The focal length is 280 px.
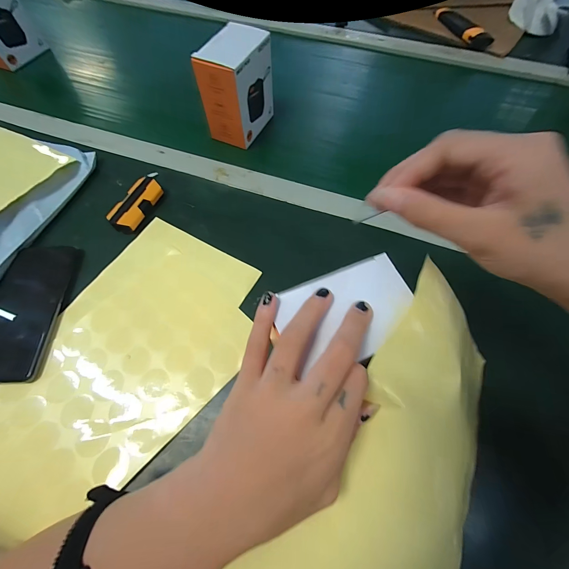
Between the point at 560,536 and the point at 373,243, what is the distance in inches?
12.80

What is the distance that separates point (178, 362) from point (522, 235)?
28.8 centimetres

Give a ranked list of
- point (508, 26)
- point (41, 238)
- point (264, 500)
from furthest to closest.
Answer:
point (508, 26) > point (41, 238) > point (264, 500)

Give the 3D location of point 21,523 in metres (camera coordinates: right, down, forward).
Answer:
(-0.204, 0.186, 0.214)

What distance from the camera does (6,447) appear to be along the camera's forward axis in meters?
0.24

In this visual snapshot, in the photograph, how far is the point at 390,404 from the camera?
6.72 inches

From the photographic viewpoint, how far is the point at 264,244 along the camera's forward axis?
0.34m

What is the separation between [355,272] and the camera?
0.20 m

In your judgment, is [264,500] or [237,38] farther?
[237,38]

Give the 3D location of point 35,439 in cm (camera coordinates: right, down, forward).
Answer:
(-22.4, 13.9, 24.8)

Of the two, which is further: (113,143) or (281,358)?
(113,143)

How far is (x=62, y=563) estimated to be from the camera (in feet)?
0.51

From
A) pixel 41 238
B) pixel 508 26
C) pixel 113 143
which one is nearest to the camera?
pixel 41 238

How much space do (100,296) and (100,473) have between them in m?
0.18

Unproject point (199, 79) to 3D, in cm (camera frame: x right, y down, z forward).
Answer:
(-11.0, -26.5, 35.7)

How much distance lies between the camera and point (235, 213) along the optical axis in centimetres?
36.4

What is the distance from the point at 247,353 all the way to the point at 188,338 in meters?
0.15

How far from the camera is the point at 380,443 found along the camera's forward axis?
17.5 centimetres

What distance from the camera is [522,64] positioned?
522mm

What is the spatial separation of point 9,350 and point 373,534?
36.5 centimetres

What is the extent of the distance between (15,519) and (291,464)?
24.8 cm

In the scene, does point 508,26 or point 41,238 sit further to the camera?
point 508,26

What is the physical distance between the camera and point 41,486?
0.23 m
